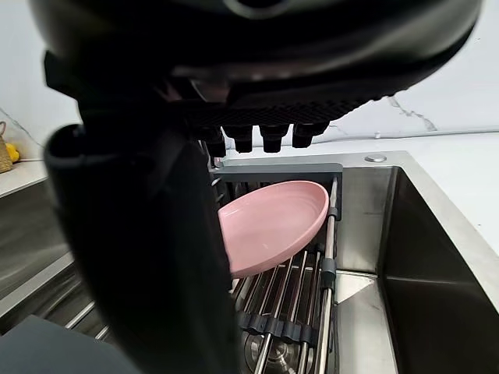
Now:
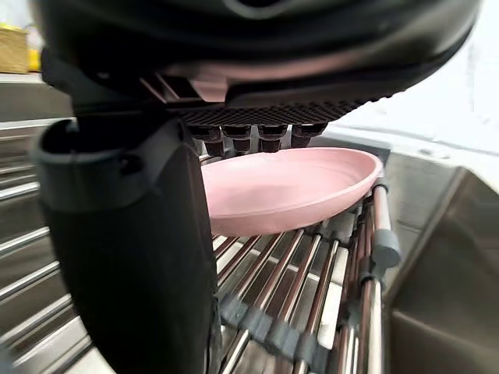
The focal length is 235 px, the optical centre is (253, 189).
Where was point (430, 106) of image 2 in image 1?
[366, 113]
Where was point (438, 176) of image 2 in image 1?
[382, 176]
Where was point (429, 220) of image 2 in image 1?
[386, 207]
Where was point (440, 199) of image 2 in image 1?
[387, 191]
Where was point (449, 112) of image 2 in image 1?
[381, 114]
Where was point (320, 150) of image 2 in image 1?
[295, 182]
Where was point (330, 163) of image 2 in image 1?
[305, 192]
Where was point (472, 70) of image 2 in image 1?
hidden
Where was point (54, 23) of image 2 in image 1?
on the gripper
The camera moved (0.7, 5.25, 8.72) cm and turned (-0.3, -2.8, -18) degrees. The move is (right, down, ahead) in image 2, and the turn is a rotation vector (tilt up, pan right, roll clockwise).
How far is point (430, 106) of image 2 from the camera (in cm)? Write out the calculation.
Match in image 1: (366, 113)
Lens distortion: small
With the camera's turn undone = (366, 113) rotated by (0.3, 2.8, 18) degrees = (399, 151)
Shift in y = 151 - 106 = 45 px
Pixels from centre = 151 - 189 = -38 px
Depth = (focal length * move down - pixels from centre * move ahead) / shift = (235 * 5.25 - (-38) * 8.72) / 45 = (1233.75 - (-331.36)) / 45 = 1565.11 / 45 = 34.8 cm
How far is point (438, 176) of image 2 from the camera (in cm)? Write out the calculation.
Match in image 1: (382, 176)
Lens distortion: small
With the camera's turn undone = (382, 176) rotated by (0.3, 2.8, 18) degrees = (395, 218)
Shift in x = 395 - 438 = -43 px
Pixels from centre = 395 - 253 = 142 px
Depth = (focal length * move right - pixels from centre * move ahead) / shift = (235 * 0.7 - 142 * 8.72) / (-43) = (164.5 - 1238.24) / (-43) = -1073.74 / (-43) = 25.0 cm
